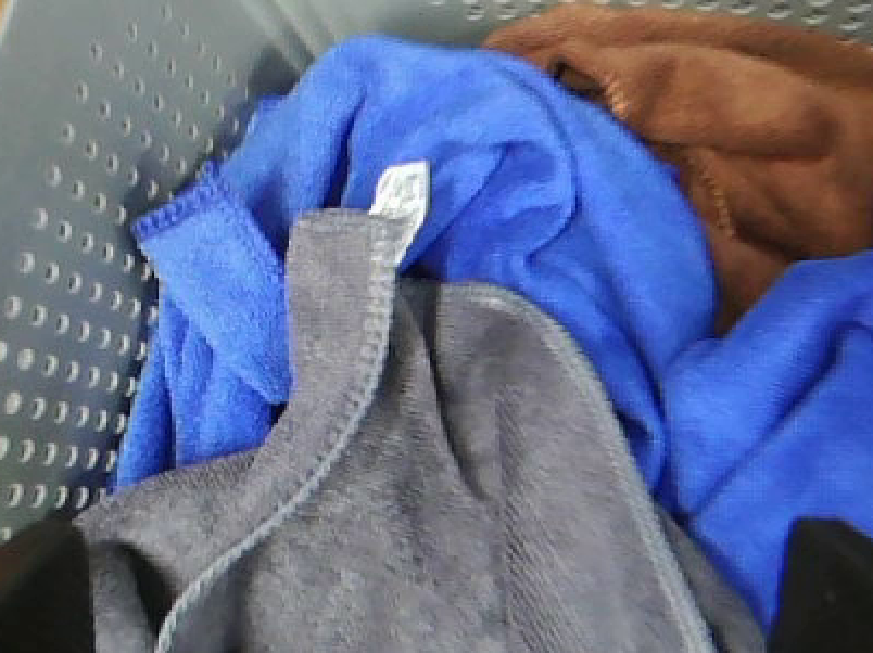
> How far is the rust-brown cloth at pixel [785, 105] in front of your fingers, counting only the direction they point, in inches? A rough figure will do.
roughly 8 in
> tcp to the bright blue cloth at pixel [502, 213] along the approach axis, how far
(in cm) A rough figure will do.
roughly 18 cm
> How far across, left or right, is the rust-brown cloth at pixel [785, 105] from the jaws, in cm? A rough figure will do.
right by 11 cm
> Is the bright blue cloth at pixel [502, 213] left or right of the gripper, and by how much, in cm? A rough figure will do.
right by 2 cm
